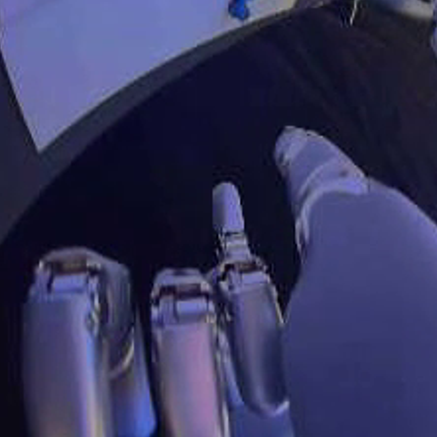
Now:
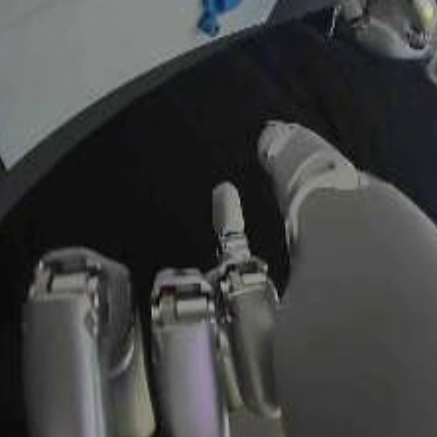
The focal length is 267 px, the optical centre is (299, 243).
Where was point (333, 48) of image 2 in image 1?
[356, 37]
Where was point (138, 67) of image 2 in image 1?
[170, 50]
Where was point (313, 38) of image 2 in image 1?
[337, 26]
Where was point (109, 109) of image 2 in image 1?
[140, 92]
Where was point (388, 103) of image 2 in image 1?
[411, 93]
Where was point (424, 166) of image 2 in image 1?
out of view
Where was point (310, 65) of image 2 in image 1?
[332, 55]
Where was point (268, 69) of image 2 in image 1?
[291, 59]
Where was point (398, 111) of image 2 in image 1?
[421, 101]
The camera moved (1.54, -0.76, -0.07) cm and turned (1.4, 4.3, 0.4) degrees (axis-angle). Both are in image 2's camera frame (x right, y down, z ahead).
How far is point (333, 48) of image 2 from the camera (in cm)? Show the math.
Match in image 1: (356, 37)
Lens distortion: too large to triangulate
Estimated depth ≈ 130.7 cm
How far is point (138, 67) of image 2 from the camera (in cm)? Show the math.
Match in image 1: (170, 50)
Lens distortion: too large to triangulate
Estimated depth ≈ 22.6 cm
